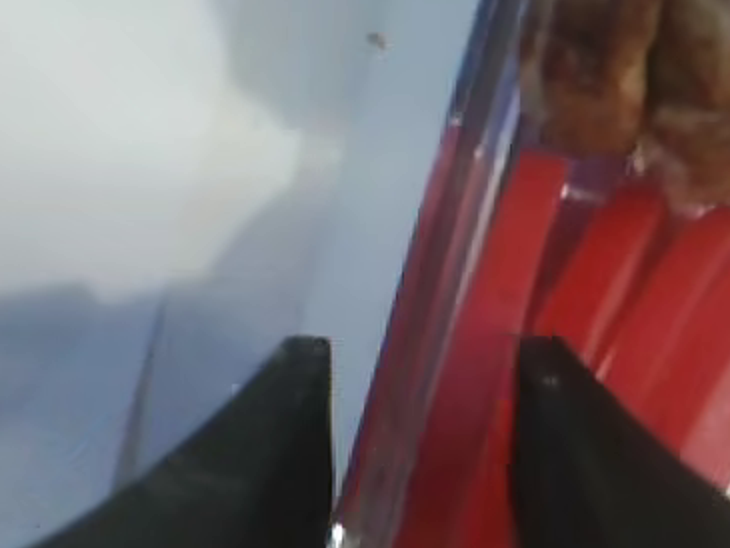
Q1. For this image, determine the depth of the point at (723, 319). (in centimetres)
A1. 14.5 cm

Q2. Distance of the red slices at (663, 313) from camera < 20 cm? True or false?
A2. true

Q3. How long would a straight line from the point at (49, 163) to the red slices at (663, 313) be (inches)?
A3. 4.0 in

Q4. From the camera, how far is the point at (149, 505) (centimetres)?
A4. 8.1 cm

